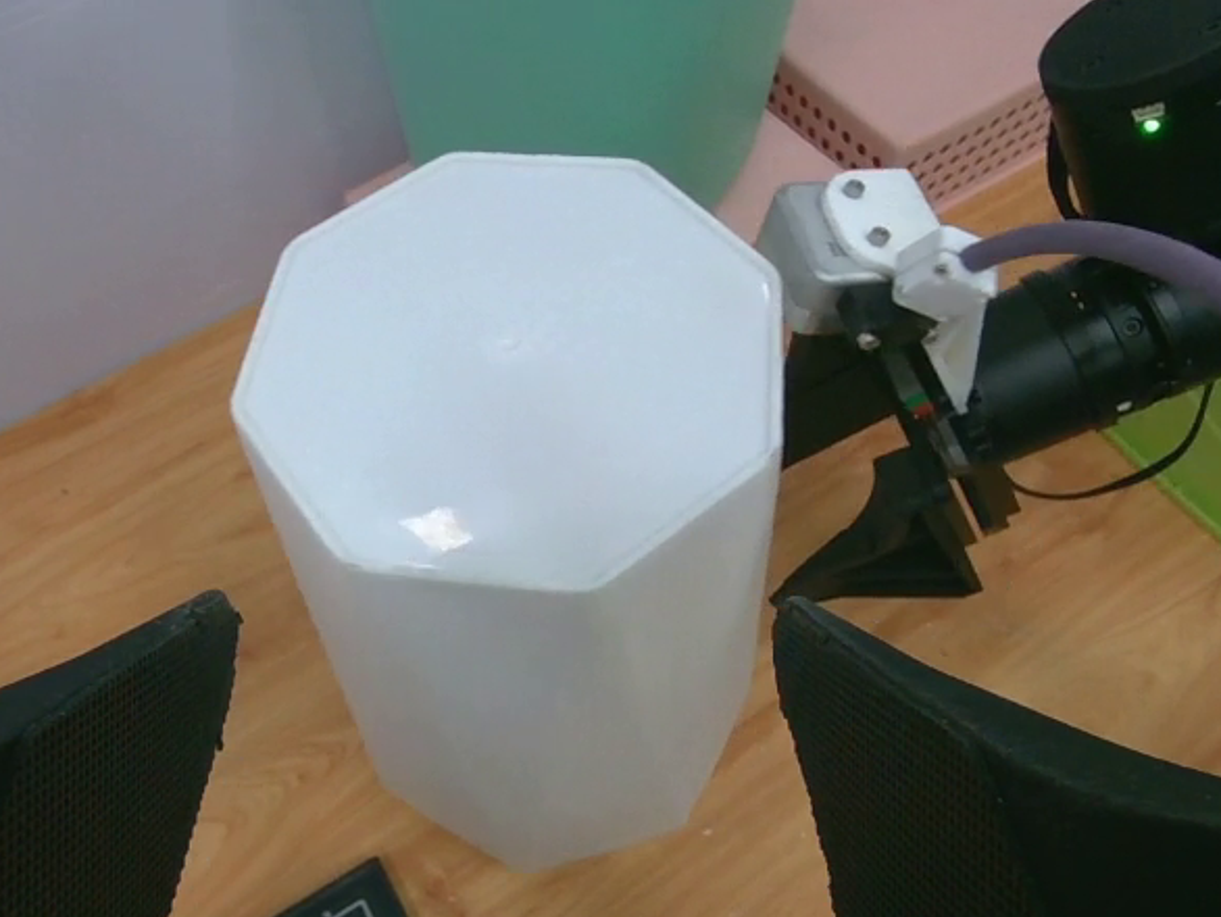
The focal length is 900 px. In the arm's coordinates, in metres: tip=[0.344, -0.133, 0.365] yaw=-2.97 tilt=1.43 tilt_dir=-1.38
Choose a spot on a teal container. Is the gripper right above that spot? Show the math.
Teal container: at (536, 71)
Where the gripper would land: (570, 905)
Offset right in the image ≈ -0.002 m
Offset up in the image ≈ 0.320 m
Image right, in the arm's axes = (cos(yaw), sin(yaw)) = (cos(-2.97), sin(-2.97)) = (-0.985, -0.171)
Image up, in the arm's axes = (-sin(yaw), cos(yaw)) = (0.171, -0.985)
Move = offset right · image right + offset up · image up = -0.002 · (-0.985, -0.171) + 0.320 · (0.171, -0.985) = (0.057, -0.315) m
New position = tip + move = (0.344, -0.133) + (0.057, -0.315) = (0.401, -0.448) m
Distance to move = √(0.057² + (-0.315)²) = 0.320 m
Lined up (within 0.02 m)? 0.320 ≥ 0.02, so no
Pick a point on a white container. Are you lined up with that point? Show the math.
White container: at (511, 390)
Where the gripper would land: (570, 905)
Offset right in the image ≈ -0.003 m
Offset up in the image ≈ 0.080 m
Image right, in the arm's axes = (cos(yaw), sin(yaw)) = (cos(-2.97), sin(-2.97)) = (-0.985, -0.171)
Image up, in the arm's axes = (-sin(yaw), cos(yaw)) = (0.171, -0.985)
Move = offset right · image right + offset up · image up = -0.003 · (-0.985, -0.171) + 0.080 · (0.171, -0.985) = (0.017, -0.078) m
New position = tip + move = (0.344, -0.133) + (0.017, -0.078) = (0.361, -0.211) m
Distance to move = √(0.017² + (-0.078)²) = 0.080 m
Lined up (within 0.02 m)? 0.080 ≥ 0.02, so no
